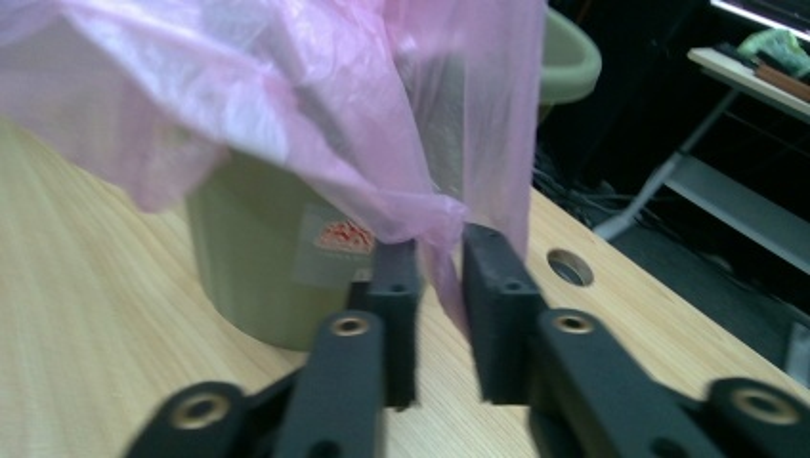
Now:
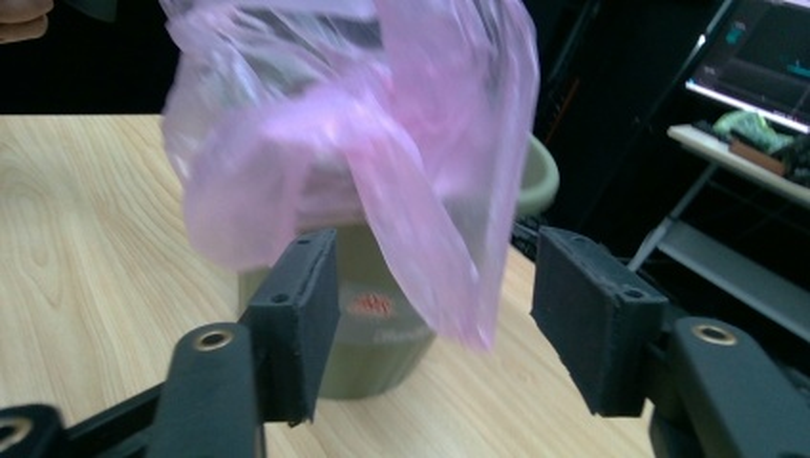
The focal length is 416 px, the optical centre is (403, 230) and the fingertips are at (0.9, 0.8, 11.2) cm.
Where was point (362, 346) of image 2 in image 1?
[338, 289]
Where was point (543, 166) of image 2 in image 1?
[579, 49]
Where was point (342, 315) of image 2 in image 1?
[303, 248]
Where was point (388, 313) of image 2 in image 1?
[370, 246]
